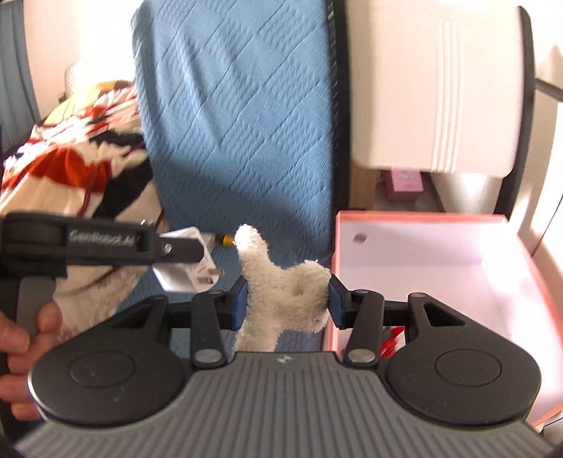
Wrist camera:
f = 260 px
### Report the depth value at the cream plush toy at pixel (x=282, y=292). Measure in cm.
That's 12.7 cm.

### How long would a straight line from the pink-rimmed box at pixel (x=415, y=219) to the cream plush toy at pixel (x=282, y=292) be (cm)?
It comes to 31.4 cm.

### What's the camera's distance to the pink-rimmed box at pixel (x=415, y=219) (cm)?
36.6 cm or so.

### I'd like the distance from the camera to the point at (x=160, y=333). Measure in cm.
The depth is 6.5 cm.

